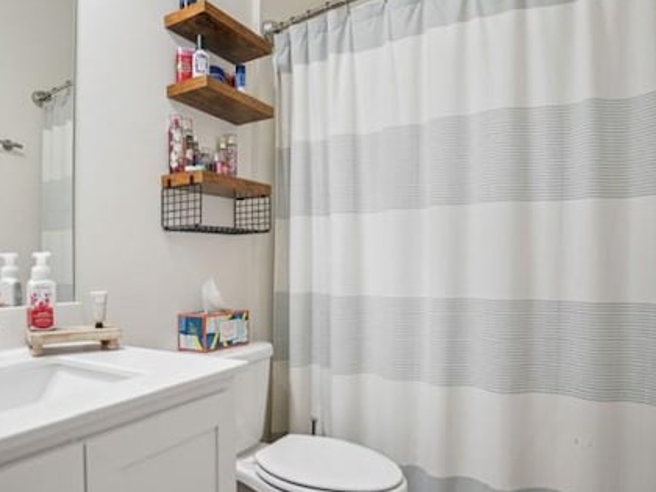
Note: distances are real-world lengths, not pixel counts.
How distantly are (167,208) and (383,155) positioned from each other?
0.73m

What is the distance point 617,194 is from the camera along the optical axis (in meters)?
1.36

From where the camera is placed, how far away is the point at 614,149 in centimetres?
137

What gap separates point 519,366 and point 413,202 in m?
0.58

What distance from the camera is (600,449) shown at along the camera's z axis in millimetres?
1339

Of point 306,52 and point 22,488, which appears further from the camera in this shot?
point 306,52

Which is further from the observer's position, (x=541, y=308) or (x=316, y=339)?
(x=316, y=339)

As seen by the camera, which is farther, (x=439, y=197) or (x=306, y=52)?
(x=306, y=52)

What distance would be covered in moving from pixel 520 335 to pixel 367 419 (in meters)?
0.57

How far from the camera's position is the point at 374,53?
1.63m

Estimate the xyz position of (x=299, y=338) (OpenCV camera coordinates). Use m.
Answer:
(-0.11, 0.35, 1.72)

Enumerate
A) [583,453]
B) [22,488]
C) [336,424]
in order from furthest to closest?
[336,424] > [583,453] > [22,488]

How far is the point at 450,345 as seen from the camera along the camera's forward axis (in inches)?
57.9

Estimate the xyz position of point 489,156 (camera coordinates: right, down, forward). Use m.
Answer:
(0.47, -0.26, 1.45)

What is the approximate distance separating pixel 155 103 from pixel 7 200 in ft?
1.80

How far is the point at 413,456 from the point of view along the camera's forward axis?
153 centimetres

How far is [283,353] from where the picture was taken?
6.01 feet

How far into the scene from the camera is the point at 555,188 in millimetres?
1402

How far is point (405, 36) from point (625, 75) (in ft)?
2.06

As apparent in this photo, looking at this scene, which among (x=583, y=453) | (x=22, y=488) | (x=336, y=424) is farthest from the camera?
(x=336, y=424)

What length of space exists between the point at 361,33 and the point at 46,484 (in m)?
1.60

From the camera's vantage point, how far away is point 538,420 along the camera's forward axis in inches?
55.1

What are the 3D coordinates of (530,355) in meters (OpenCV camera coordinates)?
(0.57, 0.32, 1.40)
